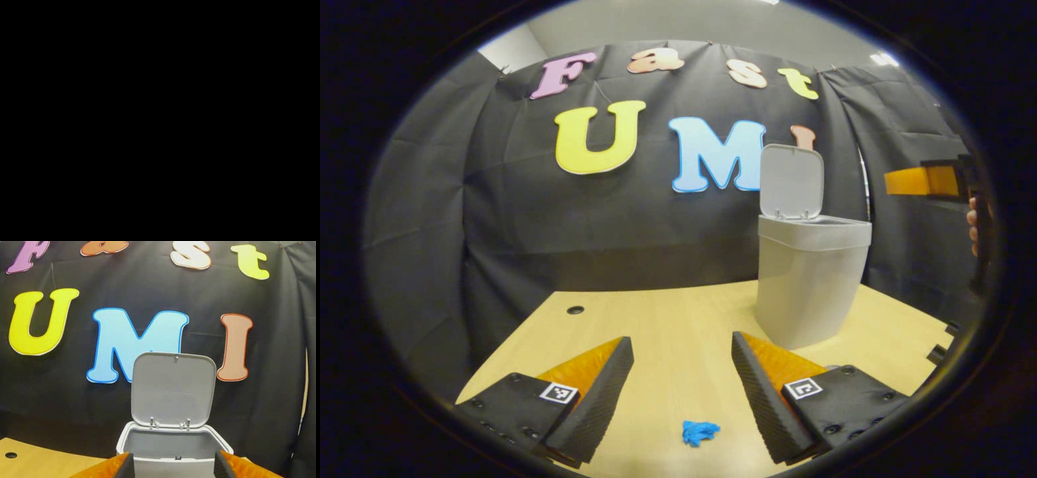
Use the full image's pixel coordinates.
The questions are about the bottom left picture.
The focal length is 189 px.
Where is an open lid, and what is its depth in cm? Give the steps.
Location: (173, 390)
Edges: (131, 388), (213, 392)
Size in pixels = sqrt((213 - 131)**2 + (392 - 388)**2) = 82 px
Physical size ~ 18.7 cm
Distance = focal length * physical size / size in pixels = 189 * 18.7 / 82 = 43.1 cm
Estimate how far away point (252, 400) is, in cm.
75.0
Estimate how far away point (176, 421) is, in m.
0.438
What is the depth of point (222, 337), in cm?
68.0
